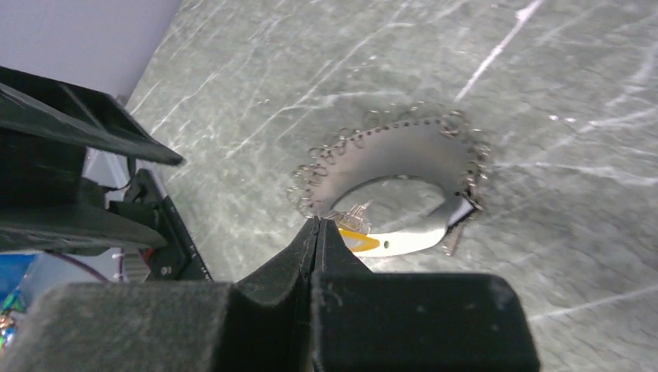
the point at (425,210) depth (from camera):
287 mm
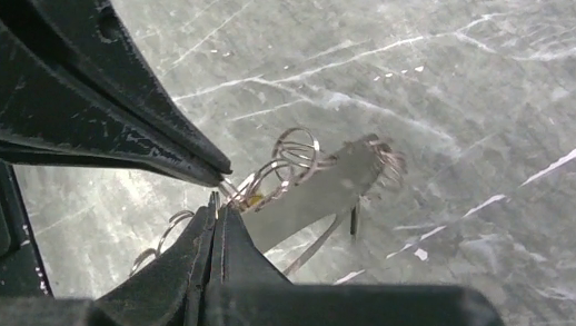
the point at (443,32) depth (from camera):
352 mm
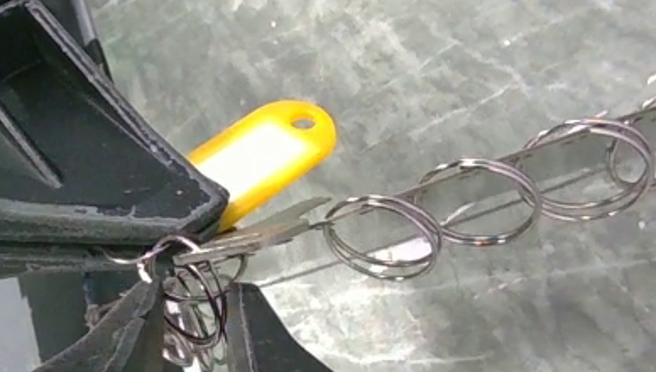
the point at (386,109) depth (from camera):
342 mm
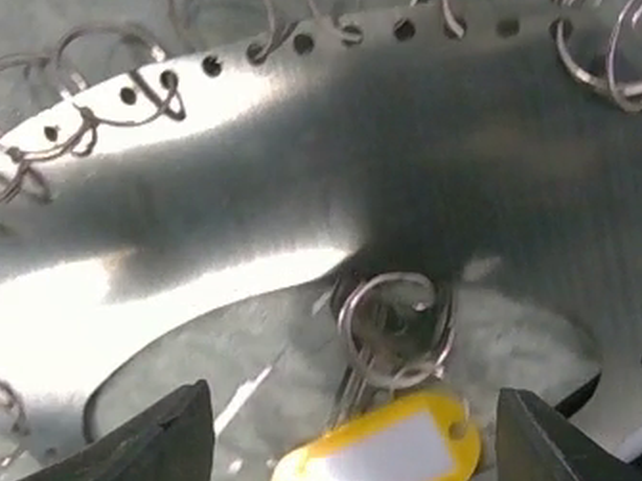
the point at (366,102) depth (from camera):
164 mm
